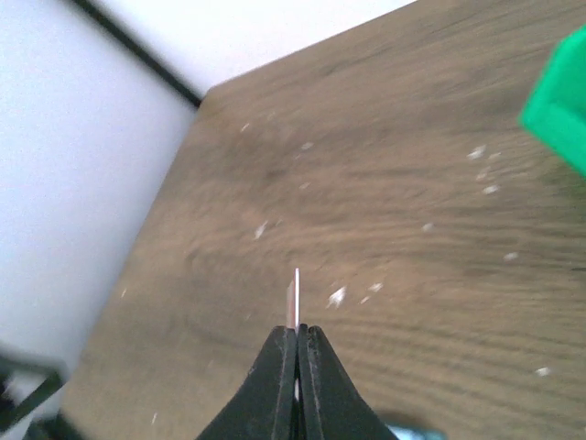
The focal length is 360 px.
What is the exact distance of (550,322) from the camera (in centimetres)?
24.8

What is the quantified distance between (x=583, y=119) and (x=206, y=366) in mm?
441

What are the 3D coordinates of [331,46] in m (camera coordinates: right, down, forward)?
(0.068, -0.292, 0.597)

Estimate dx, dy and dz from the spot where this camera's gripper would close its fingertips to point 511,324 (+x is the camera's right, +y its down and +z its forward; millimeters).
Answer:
(161, 42, 166)

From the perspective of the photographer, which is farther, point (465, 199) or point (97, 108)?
point (97, 108)

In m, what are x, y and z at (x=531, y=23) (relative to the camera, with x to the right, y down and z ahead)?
(0.254, -0.208, 0.374)

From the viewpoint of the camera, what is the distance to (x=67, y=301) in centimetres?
67.0

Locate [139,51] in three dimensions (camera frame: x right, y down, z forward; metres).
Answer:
(-0.331, -0.367, 0.773)

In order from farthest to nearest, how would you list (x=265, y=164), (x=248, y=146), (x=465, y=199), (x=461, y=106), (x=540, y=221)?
(x=248, y=146)
(x=265, y=164)
(x=461, y=106)
(x=465, y=199)
(x=540, y=221)

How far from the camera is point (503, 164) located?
321 mm

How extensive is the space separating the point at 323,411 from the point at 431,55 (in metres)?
0.482

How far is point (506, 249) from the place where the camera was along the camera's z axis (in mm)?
287

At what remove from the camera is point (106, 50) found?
0.737 meters

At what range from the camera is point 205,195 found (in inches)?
24.35

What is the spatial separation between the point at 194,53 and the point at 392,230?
62.8 centimetres

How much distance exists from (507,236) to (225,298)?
32.7 cm

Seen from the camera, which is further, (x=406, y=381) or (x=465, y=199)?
(x=465, y=199)

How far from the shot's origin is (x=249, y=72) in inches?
29.43

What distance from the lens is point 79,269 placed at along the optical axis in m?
0.686

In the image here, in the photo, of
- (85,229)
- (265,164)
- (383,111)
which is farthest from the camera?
(85,229)

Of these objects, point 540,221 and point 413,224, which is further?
point 413,224

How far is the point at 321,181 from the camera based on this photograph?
45.8 centimetres

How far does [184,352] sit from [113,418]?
150 mm

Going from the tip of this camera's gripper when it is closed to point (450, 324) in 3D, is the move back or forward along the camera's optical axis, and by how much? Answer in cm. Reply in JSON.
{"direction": "forward", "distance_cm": 19.1}

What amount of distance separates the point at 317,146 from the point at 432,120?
0.158 metres

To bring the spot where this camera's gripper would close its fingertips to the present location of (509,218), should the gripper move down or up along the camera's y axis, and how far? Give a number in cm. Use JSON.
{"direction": "up", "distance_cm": 3.6}

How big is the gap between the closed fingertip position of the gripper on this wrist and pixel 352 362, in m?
0.251
